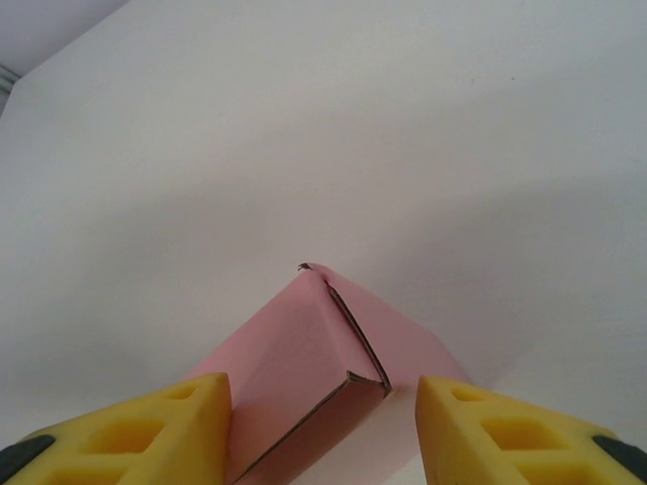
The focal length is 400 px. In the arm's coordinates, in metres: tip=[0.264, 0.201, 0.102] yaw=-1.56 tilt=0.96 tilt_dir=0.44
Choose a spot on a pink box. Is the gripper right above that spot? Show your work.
Pink box: pixel (315, 361)
Going straight down, the gripper lands at: (329, 391)
Offset right in the picture ~ 0.002 m
Offset up in the picture ~ 0.006 m
Picture right, in the arm's axes = (cos(yaw), sin(yaw)) = (cos(-1.56), sin(-1.56)) = (0.011, -1.000)
Picture up, in the arm's axes = (-sin(yaw), cos(yaw)) = (1.000, 0.011)
Move = offset right * picture right + offset up * picture up = 0.002 * (0.011, -1.000) + 0.006 * (1.000, 0.011) = (0.006, -0.002) m
Target = tip + move = (0.264, 0.201) + (0.006, -0.002) = (0.270, 0.199) m
Distance to move = sqrt(0.006**2 + (-0.002)**2) = 0.006 m
Lined up (within 0.02 m)? 0.006 < 0.02, so yes
